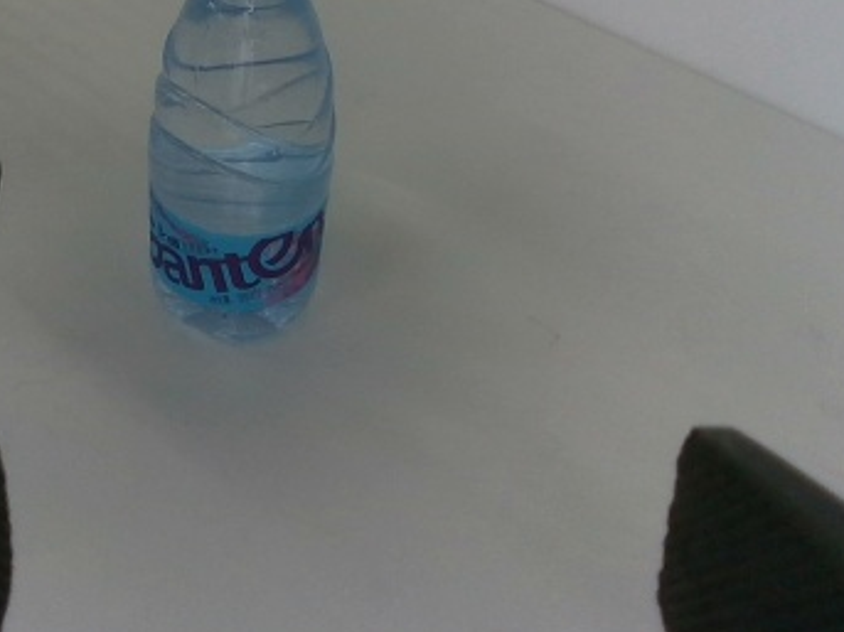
Prompt: which way to nudge the arm for the bottle seen at (244,89), left or right
Response: left

Prompt: How much does the wrist need to advance for the fingertips to be even with the bottle seen at (244,89) (millimeters)? Just the number.
Response: 231

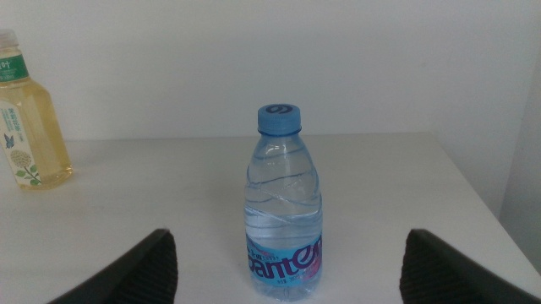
Prompt: How much does the wrist need to advance for the fingertips to be even with the bottle seen at (282,195) (millimeters)? Just the number.
Response: 145

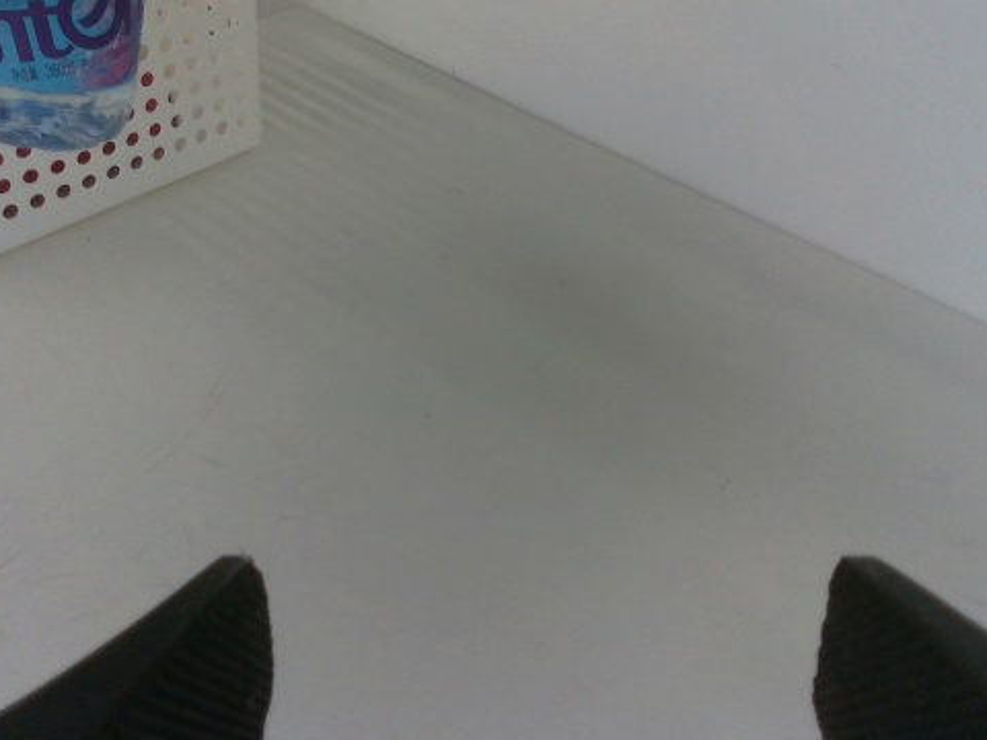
Prompt: How much does the wrist need to advance for the fingertips to be even with the bottle seen at (29,60) (millimeters)? Just the number.
Response: 302

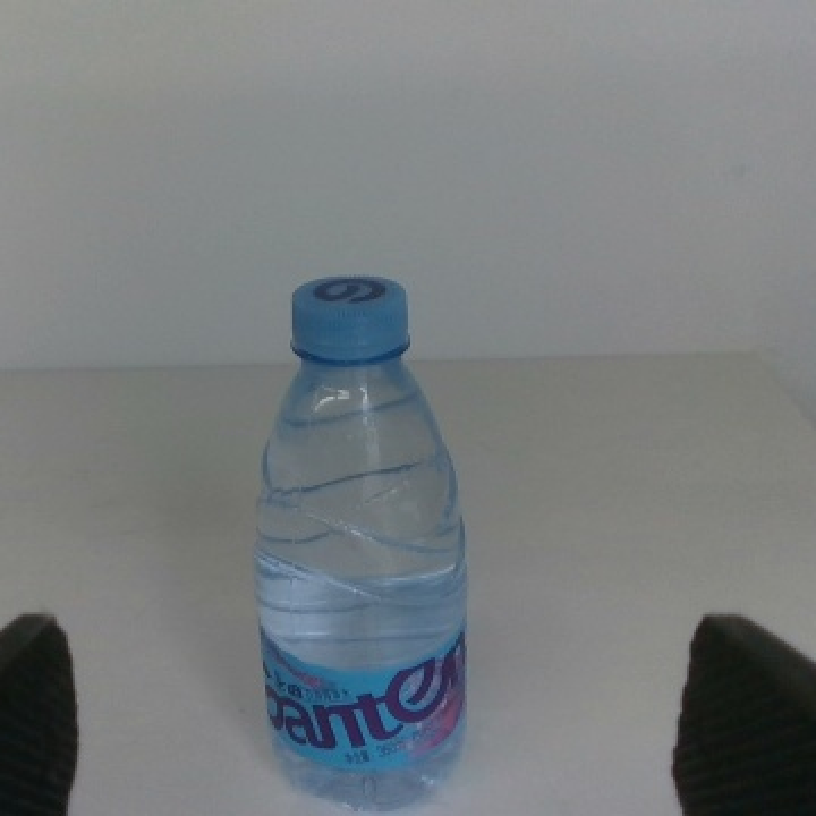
Prompt: How much does the wrist need to advance for the fingertips to be even with the bottle seen at (359,522) (millimeters)? Just the number.
Response: 143

